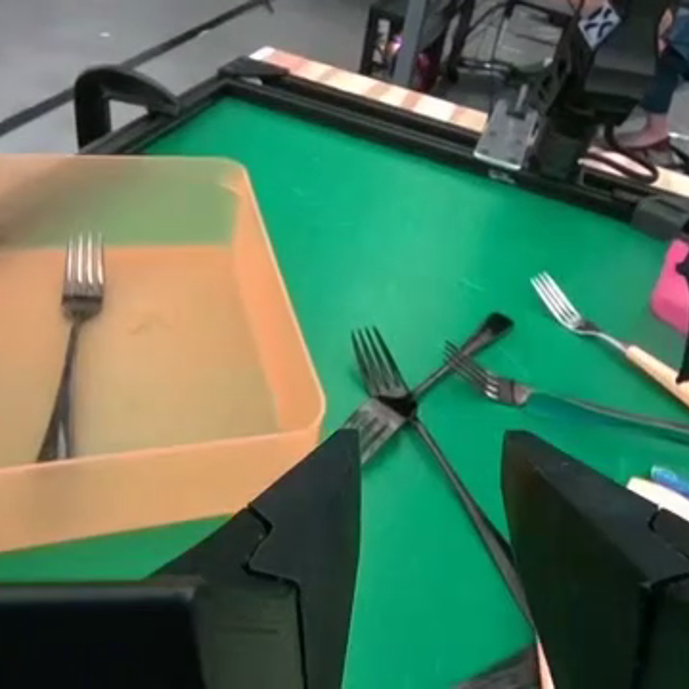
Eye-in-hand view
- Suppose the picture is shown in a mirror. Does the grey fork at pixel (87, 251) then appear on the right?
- Yes
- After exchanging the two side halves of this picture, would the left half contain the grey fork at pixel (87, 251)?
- No
